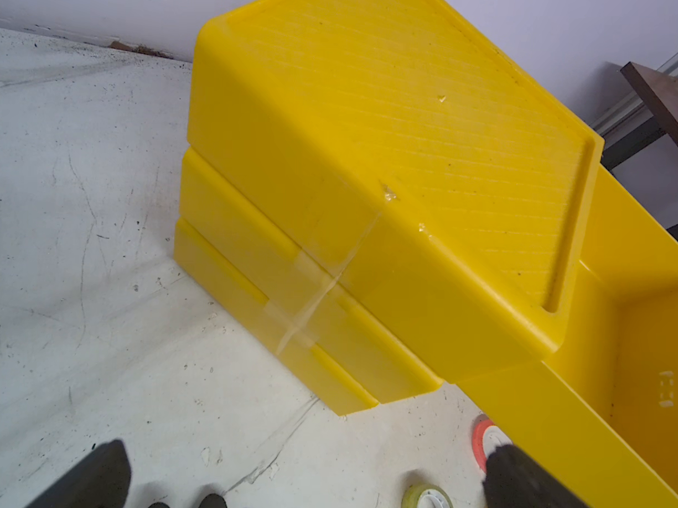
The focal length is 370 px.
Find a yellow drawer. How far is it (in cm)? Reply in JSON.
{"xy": [370, 122], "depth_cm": 18.0}
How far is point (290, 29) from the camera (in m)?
0.189
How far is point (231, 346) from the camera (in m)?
0.333
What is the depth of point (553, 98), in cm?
25.3
